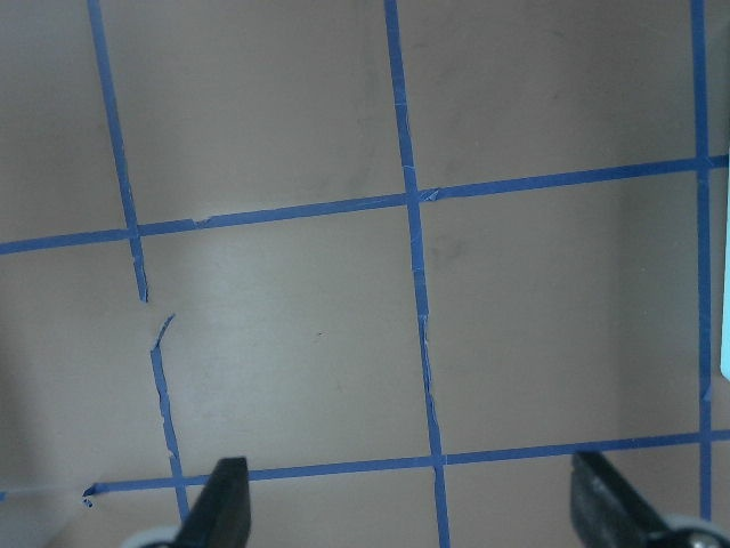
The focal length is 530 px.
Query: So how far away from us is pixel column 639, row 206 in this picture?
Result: around 44.1 centimeters
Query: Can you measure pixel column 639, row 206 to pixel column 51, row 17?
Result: around 51.3 centimeters
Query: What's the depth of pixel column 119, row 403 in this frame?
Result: around 49.5 centimeters
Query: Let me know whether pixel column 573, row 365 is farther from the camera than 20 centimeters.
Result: yes
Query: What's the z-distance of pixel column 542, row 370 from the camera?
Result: around 47.0 centimeters
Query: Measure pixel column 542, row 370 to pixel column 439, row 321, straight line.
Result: around 10.1 centimeters
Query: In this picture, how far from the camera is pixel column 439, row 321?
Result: around 46.7 centimeters
